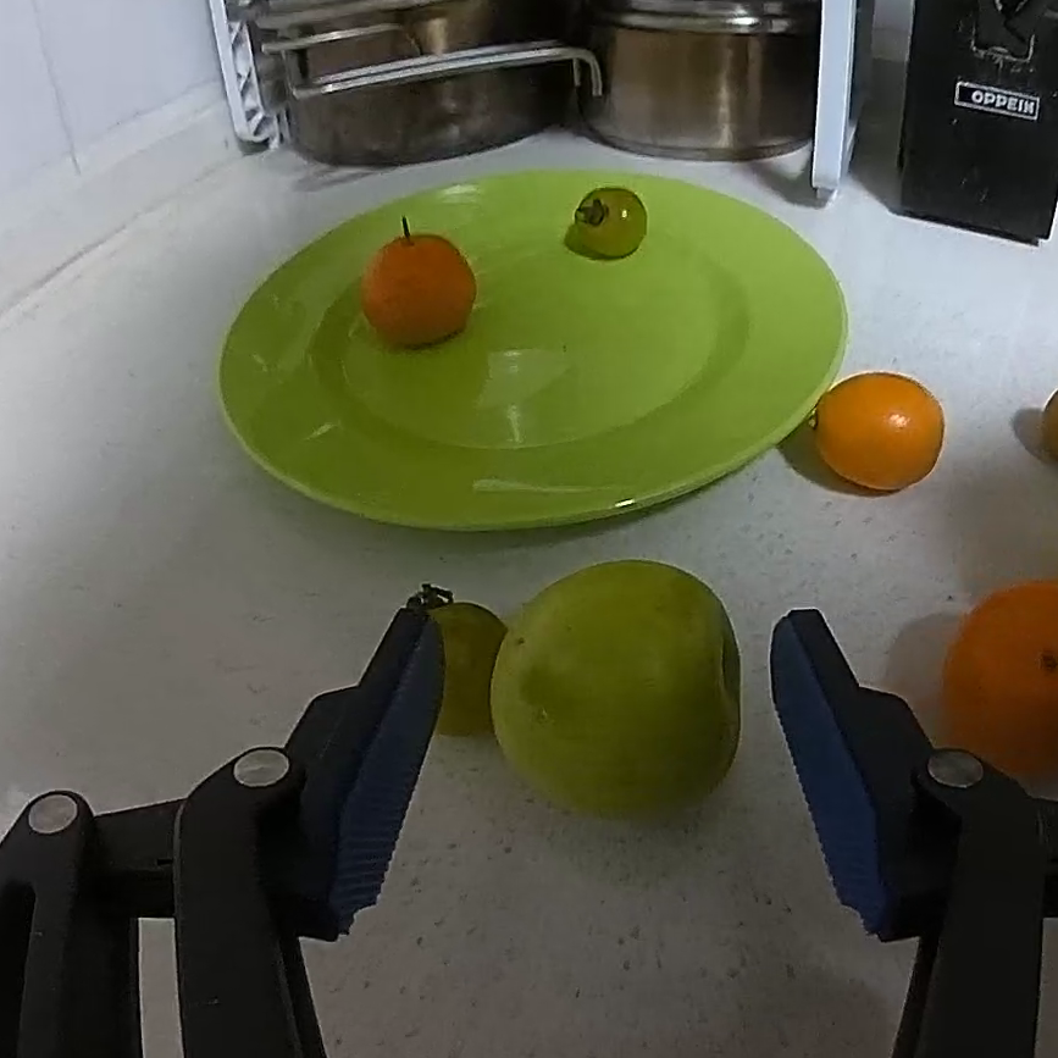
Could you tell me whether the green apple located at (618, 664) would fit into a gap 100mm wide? Yes
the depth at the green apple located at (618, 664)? 12.1cm
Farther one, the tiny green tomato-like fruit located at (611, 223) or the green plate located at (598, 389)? The tiny green tomato-like fruit
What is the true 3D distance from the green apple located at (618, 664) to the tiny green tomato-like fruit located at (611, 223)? 21.1cm
